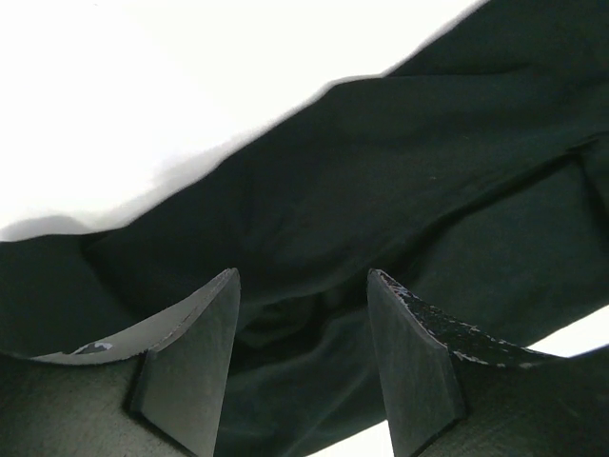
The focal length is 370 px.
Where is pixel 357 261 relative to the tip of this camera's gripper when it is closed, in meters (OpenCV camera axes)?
(0.033, 0.000, 0.084)

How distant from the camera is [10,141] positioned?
207mm

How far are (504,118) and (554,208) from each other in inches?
2.93

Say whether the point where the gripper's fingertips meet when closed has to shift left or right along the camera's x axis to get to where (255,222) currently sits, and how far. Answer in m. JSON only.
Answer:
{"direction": "left", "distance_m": 0.028}

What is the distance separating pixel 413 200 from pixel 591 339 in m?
0.20

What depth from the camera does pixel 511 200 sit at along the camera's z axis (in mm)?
238

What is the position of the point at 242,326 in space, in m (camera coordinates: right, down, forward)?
(-0.042, 0.060, 0.244)

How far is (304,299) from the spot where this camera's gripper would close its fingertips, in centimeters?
9.9

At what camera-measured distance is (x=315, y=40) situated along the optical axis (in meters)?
0.21

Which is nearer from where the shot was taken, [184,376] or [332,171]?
[184,376]

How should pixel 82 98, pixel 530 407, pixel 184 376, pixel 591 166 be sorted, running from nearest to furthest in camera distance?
1. pixel 530 407
2. pixel 184 376
3. pixel 82 98
4. pixel 591 166

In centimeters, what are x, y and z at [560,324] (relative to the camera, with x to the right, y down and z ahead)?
(18.6, 6.6, 27.1)

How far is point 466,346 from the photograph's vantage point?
0.07 metres

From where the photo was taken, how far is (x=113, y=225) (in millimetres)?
227

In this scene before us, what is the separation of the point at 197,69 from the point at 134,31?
3.6 centimetres

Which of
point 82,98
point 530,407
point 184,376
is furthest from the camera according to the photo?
point 82,98

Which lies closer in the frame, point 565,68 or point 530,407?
point 530,407

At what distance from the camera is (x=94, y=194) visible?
0.723ft

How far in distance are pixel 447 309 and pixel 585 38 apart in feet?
0.58

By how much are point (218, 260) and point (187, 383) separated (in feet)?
0.46

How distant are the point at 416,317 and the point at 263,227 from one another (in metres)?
0.14

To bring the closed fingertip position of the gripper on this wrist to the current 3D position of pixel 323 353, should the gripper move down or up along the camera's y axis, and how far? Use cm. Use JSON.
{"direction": "down", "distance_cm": 6.3}

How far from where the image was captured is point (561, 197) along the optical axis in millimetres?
240

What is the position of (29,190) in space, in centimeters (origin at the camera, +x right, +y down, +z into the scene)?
(-16.2, -2.6, 21.6)

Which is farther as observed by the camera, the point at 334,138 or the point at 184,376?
the point at 334,138

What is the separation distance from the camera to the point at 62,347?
211mm

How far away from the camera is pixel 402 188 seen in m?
0.22
